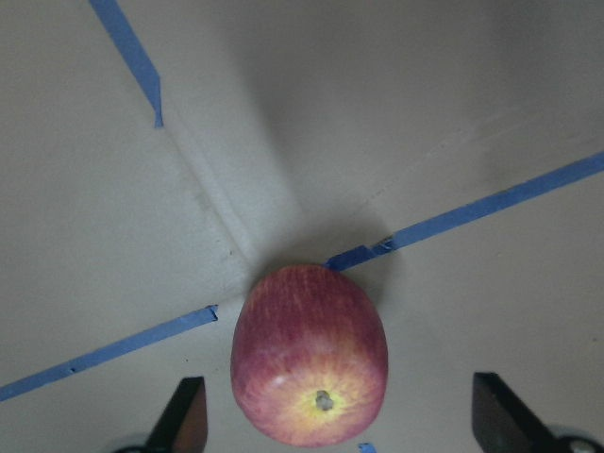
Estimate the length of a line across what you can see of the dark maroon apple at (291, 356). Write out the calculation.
Physical size ≈ 6.8 cm
Endpoints: (231, 356), (386, 356)
Size in pixels = 386 - 231 = 155 px
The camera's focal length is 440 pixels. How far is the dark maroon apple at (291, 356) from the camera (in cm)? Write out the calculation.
Distance from the camera = focal length * physical size / size in pixels = 440 * 6.8 / 155 = 19.3 cm
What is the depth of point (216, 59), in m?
0.182
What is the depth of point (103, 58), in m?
0.183
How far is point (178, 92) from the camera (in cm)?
18.9
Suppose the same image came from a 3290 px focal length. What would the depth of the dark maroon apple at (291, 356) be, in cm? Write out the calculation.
Distance from the camera = focal length * physical size / size in pixels = 3290 * 6.8 / 155 = 144.3 cm
